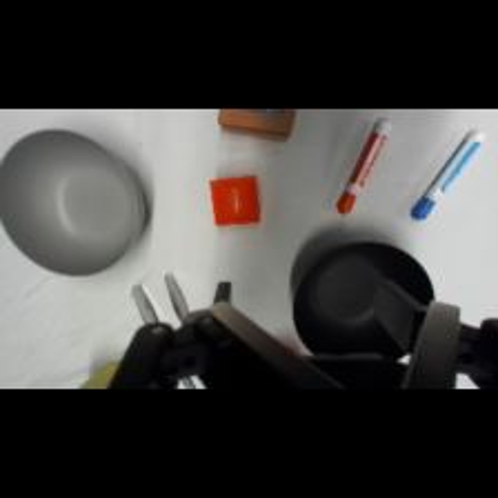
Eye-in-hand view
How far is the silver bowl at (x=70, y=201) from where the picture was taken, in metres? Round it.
0.38 metres.

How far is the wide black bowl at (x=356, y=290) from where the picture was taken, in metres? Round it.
0.39 metres.

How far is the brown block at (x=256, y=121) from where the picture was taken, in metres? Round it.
0.32 metres.

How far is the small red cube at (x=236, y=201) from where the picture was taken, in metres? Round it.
0.33 metres.

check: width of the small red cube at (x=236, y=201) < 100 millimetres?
Yes.

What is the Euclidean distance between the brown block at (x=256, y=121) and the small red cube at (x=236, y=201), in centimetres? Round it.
10 centimetres.

